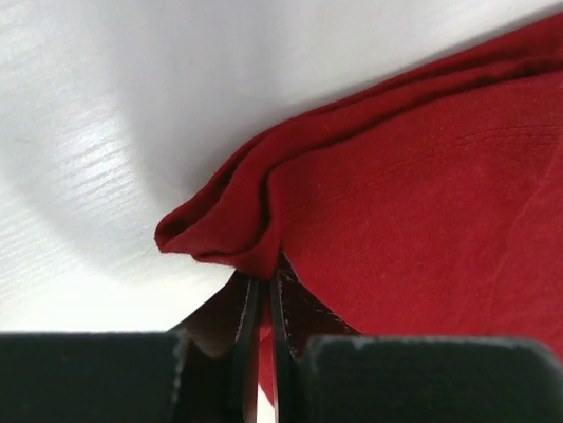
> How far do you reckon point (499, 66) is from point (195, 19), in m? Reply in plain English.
distance from point (499, 66) to point (195, 19) is roughly 0.086 meters
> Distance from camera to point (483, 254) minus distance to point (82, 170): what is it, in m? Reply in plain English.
Compared with point (82, 170), point (483, 254) is farther from the lens by 0.057 meters.
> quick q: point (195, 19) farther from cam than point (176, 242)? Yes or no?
no
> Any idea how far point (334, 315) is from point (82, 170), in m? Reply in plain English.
The real-world distance between point (334, 315) and point (82, 170) is approximately 0.076 meters.
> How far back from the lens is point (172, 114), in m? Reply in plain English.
From the lens, point (172, 114) is about 0.107 meters away.
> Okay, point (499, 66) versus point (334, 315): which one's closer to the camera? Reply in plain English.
Of point (334, 315) and point (499, 66), the one nearer the lens is point (334, 315).
